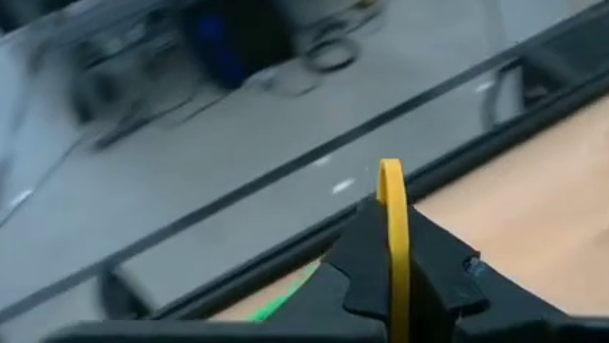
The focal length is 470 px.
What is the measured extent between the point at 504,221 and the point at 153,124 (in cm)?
221.9

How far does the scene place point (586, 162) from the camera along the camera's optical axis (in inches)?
15.48

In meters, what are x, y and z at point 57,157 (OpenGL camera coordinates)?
(-1.227, 0.072, -2.406)

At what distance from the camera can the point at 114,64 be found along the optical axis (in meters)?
2.718

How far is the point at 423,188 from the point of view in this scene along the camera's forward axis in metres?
0.415

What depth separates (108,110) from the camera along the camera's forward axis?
8.632 ft

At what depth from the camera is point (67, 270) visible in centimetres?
179.2

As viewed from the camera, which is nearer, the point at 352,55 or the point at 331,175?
the point at 331,175

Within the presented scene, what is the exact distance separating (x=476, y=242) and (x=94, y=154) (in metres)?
2.279

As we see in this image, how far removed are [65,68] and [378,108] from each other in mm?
1763

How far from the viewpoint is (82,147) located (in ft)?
7.900

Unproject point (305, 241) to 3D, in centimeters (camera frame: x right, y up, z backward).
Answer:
(0.1, -6.1, -41.4)

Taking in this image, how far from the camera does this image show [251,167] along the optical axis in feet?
6.221

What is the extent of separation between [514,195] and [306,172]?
1397 millimetres

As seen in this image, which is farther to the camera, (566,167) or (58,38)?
(58,38)

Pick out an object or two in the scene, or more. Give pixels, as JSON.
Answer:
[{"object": "yellow rubber band", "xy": [400, 242]}]

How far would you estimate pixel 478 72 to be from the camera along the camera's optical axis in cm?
192.1
